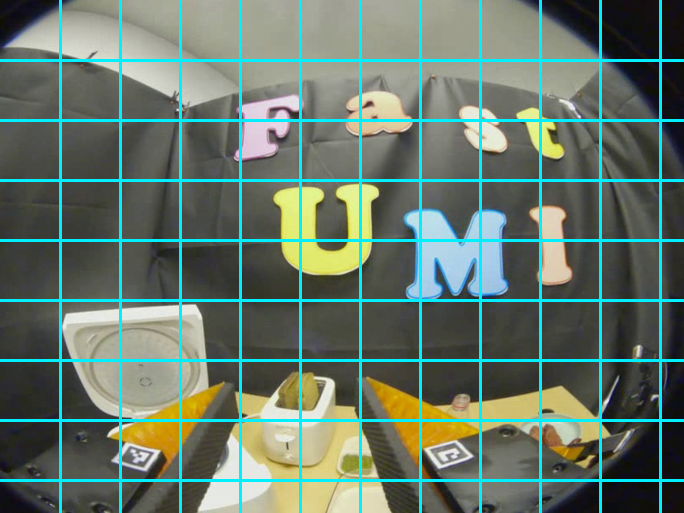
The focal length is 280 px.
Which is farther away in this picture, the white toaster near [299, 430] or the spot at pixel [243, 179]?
The spot at pixel [243, 179].
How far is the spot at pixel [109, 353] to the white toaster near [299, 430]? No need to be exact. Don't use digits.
Four hundred eight millimetres.
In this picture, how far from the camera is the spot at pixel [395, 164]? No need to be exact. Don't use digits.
Eight hundred ninety-two millimetres.
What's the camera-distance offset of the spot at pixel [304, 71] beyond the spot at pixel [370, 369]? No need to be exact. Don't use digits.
One thousand ninety-seven millimetres.
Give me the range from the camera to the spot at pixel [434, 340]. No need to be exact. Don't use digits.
Eight hundred thirty-two millimetres.
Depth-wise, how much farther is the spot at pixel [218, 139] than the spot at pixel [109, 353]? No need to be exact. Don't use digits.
Six hundred thirty-eight millimetres.
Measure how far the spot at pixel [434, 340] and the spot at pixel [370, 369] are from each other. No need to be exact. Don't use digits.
Two hundred forty-two millimetres.
